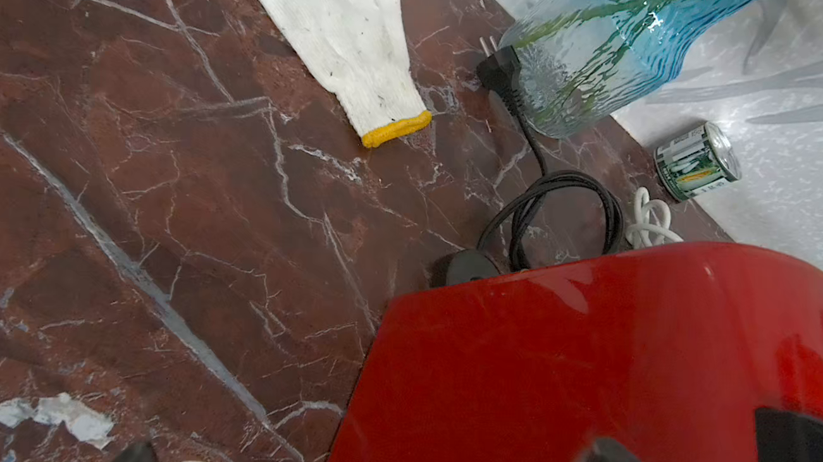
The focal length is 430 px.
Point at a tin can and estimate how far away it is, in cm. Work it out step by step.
Location: (696, 161)
Edges: (683, 135), (708, 191)
Size in pixels = √((708 − 683)² + (191 − 135)²) = 61 px
Real size ≈ 7.1 cm
Distance from the camera = focal length × real size / size in pixels = 430 × 7.1 / 61 = 50.0 cm
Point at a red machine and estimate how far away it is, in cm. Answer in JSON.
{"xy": [691, 351], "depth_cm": 12.8}
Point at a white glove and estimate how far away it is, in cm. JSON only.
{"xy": [341, 21], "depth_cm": 32.0}
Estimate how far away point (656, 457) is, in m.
0.119
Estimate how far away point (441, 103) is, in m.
0.369
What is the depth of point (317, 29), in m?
0.300
